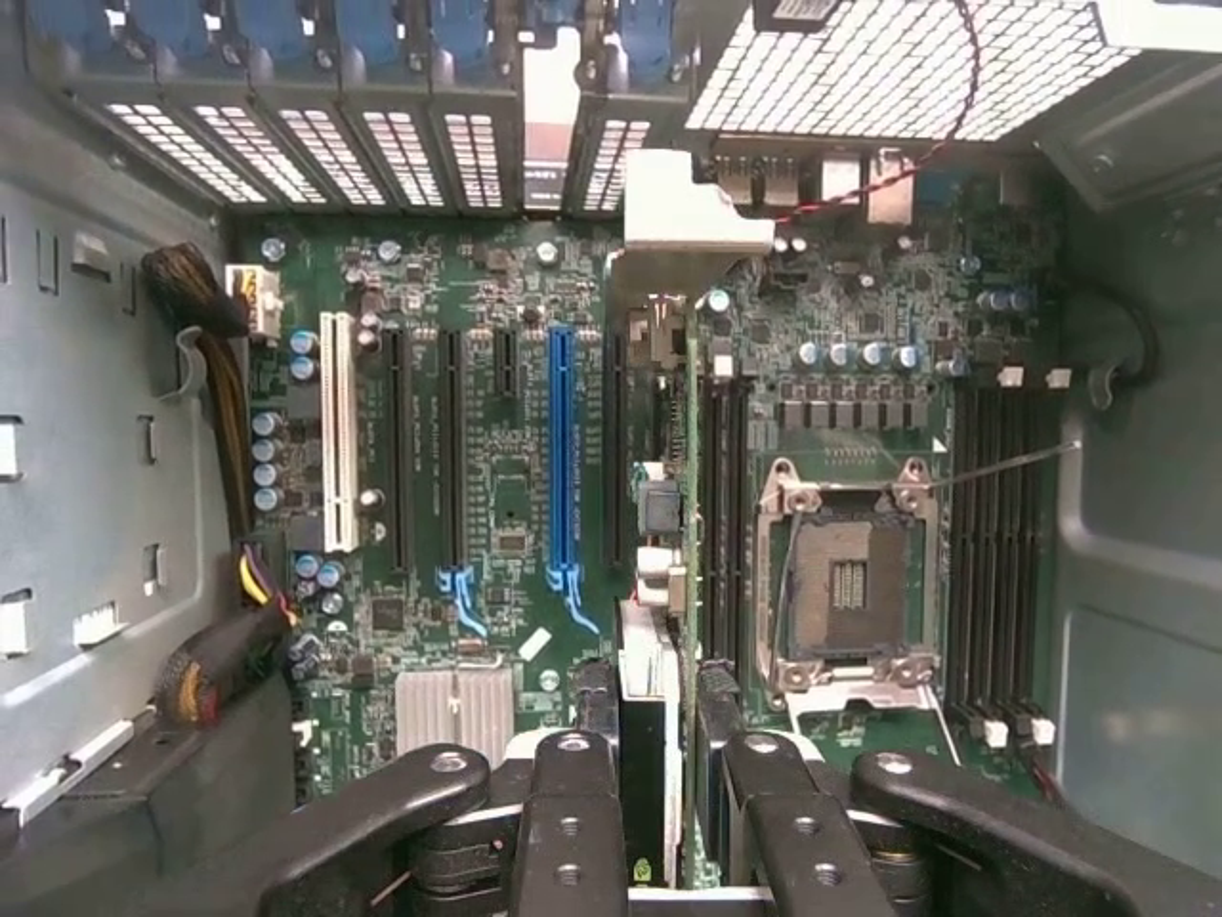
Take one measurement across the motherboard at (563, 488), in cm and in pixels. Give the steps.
Real size ≈ 27.2 cm
Opposite edges: (256, 510), (951, 462)
Size in pixels = √((951 − 256)² + (510 − 462)²) = 697 px
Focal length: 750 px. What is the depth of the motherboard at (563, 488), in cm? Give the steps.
Distance = focal length × real size ÷ size in pixels = 750 × 27.2 ÷ 697 = 29.3 cm
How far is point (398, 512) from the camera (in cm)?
28.1
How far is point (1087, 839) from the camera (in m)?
0.085
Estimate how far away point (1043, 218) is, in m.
0.304
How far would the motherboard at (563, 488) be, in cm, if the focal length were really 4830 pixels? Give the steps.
Distance = focal length × real size ÷ size in pixels = 4830 × 27.2 ÷ 697 = 188.5 cm
